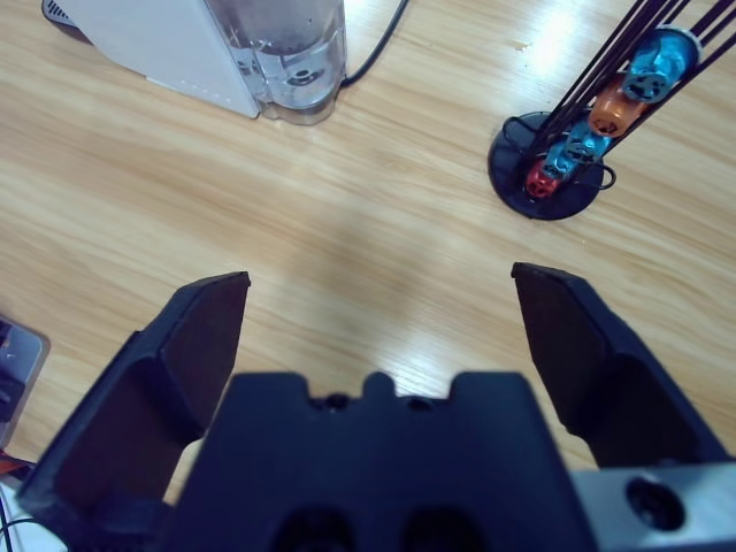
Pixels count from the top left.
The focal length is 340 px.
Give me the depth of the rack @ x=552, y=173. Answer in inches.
10.9 inches

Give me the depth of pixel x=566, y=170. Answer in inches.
10.5 inches

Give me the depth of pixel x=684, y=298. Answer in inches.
12.7 inches

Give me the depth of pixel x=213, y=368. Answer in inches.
3.6 inches

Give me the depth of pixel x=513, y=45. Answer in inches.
14.0 inches

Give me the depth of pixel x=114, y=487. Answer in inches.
2.4 inches

